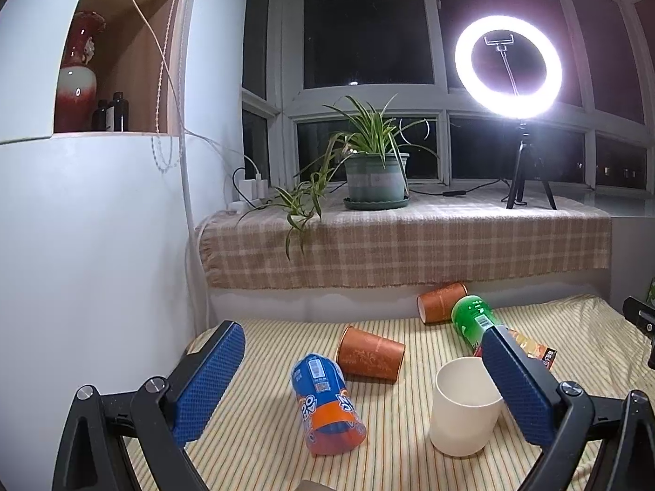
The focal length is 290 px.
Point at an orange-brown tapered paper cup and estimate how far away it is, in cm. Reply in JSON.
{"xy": [370, 359], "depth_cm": 35.1}
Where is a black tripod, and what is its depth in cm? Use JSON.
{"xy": [508, 63], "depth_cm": 49.5}
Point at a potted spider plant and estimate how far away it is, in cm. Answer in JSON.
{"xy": [375, 173], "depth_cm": 57.1}
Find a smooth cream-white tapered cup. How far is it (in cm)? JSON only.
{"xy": [464, 409], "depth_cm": 20.4}
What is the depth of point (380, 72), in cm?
109.1
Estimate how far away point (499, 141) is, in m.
1.172
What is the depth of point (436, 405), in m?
0.231
